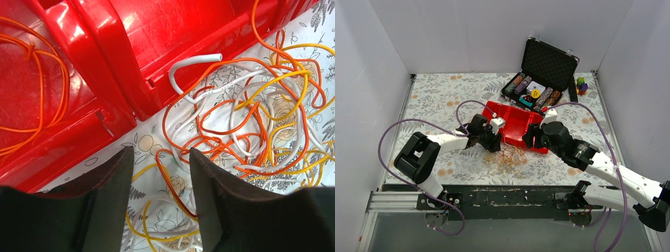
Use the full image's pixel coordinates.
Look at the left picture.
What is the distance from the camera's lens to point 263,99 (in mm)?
176

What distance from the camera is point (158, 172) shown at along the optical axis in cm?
16.0

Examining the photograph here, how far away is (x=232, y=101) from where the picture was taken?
6.63 inches

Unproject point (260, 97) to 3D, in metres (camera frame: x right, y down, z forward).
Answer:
(0.083, -0.026, 0.175)

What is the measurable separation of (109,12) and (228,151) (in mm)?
139

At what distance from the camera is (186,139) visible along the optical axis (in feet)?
0.534

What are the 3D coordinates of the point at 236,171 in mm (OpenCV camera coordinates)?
(64, 38, 179)

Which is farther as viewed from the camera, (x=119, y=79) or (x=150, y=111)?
(x=150, y=111)

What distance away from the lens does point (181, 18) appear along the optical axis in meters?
0.146

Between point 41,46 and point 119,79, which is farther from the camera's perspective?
point 41,46

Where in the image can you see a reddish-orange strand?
(169,181)

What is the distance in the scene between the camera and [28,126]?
5.07 inches

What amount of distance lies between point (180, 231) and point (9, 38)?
7.15 inches

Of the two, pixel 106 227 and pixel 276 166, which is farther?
pixel 276 166

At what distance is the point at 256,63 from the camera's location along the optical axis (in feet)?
0.559

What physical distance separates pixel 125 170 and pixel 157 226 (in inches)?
2.92

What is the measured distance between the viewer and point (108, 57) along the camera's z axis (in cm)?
7.0

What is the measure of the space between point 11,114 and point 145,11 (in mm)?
108
